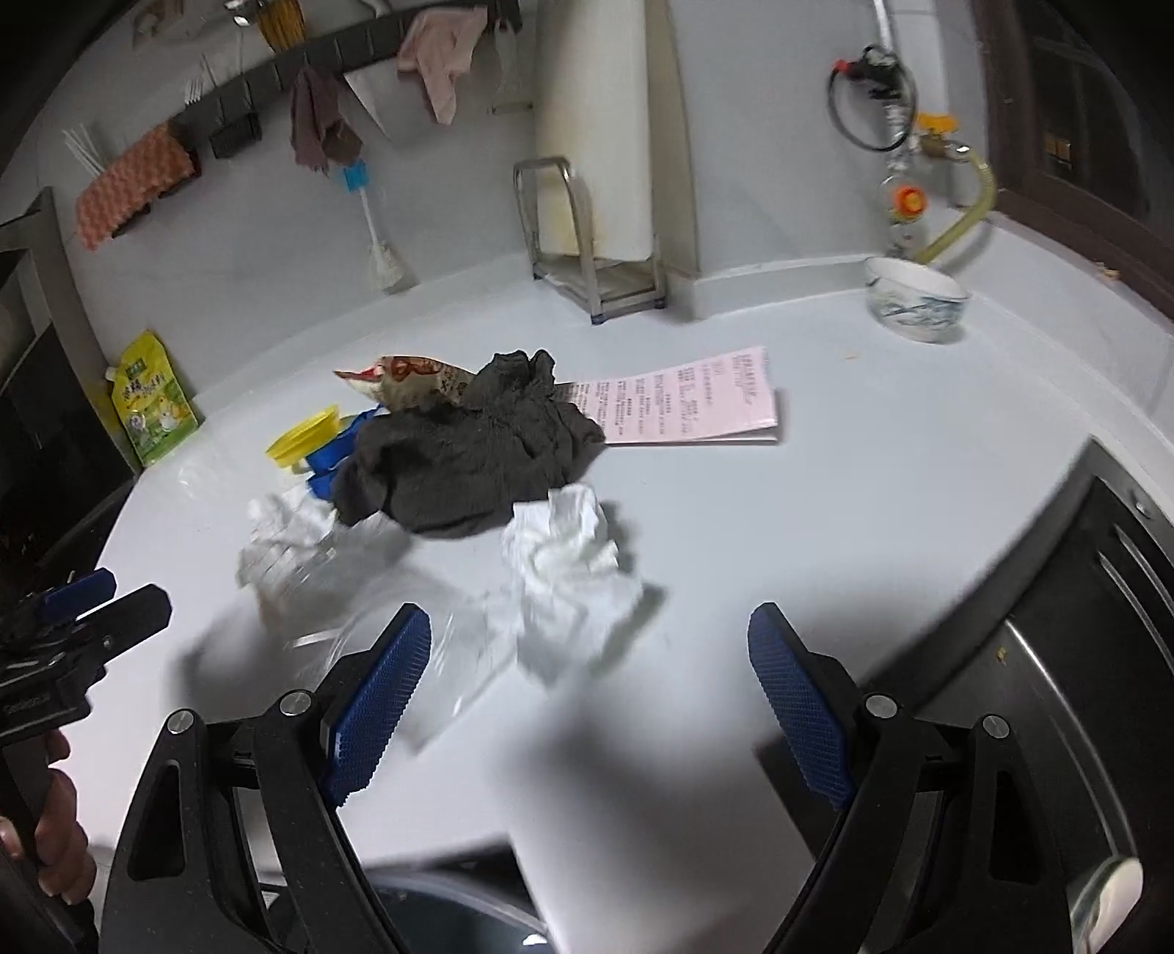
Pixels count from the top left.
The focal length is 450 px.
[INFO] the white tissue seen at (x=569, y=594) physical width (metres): 0.068
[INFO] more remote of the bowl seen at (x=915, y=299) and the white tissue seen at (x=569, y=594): bowl
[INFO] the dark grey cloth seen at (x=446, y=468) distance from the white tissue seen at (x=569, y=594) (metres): 0.085
